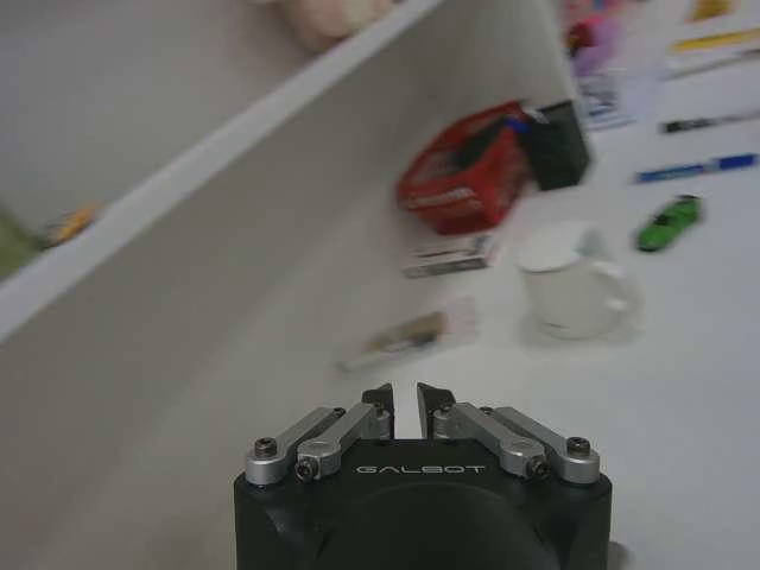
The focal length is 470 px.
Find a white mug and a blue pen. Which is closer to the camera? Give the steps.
White mug: at (570, 286), depth: about 44.0 cm
Blue pen: at (695, 170), depth: about 58.4 cm
Compare the depths: 44.0 < 58.4
Answer: white mug
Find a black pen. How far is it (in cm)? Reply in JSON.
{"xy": [707, 122], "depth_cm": 65.7}
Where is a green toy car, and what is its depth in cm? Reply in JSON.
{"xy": [667, 225], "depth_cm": 51.5}
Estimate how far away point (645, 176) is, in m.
0.629
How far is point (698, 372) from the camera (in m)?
0.382
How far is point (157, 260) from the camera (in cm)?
51.6
